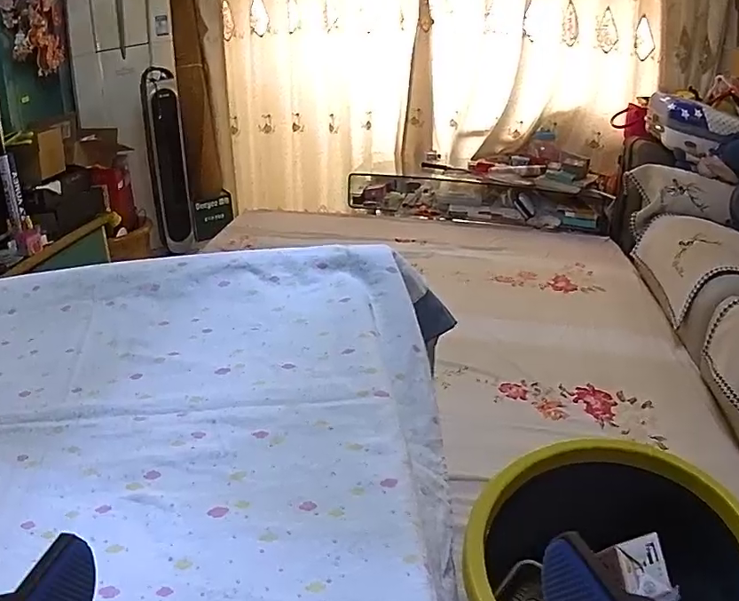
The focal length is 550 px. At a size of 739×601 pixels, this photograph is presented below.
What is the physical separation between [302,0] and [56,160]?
147.3cm

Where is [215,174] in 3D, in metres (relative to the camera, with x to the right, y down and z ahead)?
(-0.812, -0.698, 2.818)

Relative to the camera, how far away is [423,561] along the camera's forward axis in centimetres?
25.0

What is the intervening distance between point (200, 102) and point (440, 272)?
1682 mm

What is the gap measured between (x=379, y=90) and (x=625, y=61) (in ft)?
4.245

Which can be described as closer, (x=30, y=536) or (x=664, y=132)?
(x=30, y=536)

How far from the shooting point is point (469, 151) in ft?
9.110

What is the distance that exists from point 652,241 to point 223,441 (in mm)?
1884

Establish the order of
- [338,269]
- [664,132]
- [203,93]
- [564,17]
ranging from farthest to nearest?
[203,93] > [564,17] > [664,132] > [338,269]

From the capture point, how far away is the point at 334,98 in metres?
2.736

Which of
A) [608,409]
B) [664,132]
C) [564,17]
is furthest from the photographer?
[564,17]

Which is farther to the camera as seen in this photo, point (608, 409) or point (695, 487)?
point (608, 409)

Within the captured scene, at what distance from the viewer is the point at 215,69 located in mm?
2726

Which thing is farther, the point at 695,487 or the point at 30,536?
the point at 695,487

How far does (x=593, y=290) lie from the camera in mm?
1827

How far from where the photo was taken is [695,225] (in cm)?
166.6

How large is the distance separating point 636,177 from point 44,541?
7.643ft

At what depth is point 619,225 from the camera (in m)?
2.312

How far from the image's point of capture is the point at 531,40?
243.9 cm

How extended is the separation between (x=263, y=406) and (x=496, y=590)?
0.736ft

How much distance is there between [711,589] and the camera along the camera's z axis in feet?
1.016

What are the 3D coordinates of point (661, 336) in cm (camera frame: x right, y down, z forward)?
(92.3, 8.1, 154.7)

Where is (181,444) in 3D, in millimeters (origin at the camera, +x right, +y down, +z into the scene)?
(-119, 89, 321)
